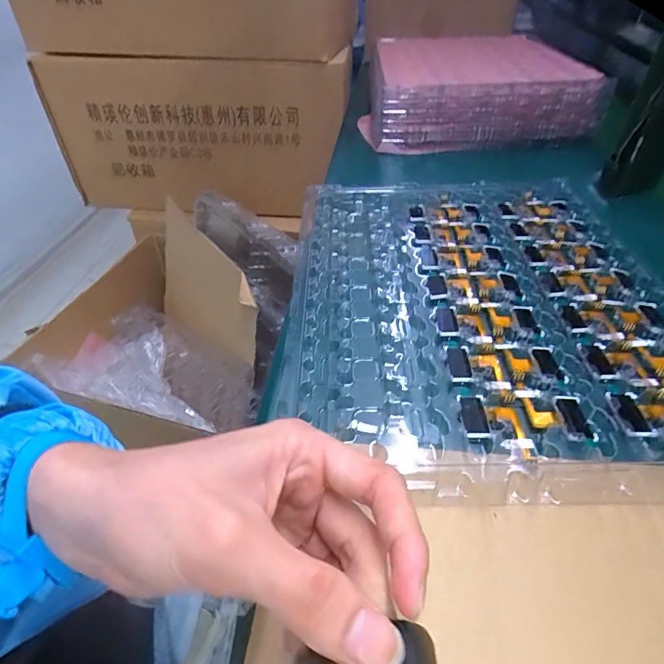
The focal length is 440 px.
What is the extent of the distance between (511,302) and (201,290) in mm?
561

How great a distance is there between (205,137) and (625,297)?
0.70m

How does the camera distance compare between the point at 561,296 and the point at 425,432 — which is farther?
the point at 561,296

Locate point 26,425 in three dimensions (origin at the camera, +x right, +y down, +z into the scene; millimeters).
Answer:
(-137, 42, 197)

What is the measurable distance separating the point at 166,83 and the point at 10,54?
0.884 ft

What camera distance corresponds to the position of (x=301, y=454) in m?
0.17

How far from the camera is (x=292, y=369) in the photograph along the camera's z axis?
304mm

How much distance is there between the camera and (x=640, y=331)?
1.061 ft

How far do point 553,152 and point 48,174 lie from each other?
88.4cm

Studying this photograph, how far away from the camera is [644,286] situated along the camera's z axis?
36.2 cm

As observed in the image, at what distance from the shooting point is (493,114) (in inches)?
23.94

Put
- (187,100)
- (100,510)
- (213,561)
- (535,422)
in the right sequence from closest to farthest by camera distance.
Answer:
(213,561) → (100,510) → (535,422) → (187,100)

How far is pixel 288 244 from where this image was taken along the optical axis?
621 millimetres

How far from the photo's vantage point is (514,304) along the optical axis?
35.2cm

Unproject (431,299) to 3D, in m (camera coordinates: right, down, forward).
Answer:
(0.083, -0.027, 0.365)

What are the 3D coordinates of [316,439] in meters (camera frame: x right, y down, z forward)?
(-0.006, 0.044, 0.178)

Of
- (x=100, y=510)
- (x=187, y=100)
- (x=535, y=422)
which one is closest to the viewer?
(x=100, y=510)

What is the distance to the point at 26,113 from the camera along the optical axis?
2.555ft

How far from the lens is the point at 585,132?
0.62 metres

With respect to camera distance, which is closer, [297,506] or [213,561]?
[213,561]

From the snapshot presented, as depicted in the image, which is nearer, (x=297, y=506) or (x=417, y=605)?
(x=417, y=605)

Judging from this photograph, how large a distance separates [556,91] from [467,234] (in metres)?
0.33

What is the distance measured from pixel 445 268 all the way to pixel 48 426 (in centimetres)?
31.9
